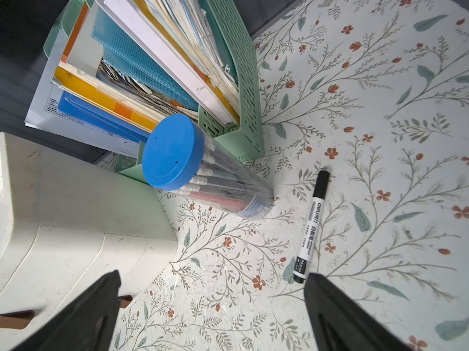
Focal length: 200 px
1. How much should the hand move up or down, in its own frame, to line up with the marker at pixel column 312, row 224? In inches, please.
Down: 3.5 inches.
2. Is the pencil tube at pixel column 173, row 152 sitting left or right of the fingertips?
Left.
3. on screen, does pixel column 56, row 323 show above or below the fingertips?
Below.
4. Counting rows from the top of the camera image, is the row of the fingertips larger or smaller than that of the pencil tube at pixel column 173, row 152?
Larger.
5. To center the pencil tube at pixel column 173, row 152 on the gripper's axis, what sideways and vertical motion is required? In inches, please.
Left: 1.5 inches and up: 1.0 inches.
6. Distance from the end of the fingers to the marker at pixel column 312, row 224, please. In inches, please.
Approximately 8.3 inches.
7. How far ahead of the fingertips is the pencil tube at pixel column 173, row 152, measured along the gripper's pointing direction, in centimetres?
Approximately 9.7 centimetres.
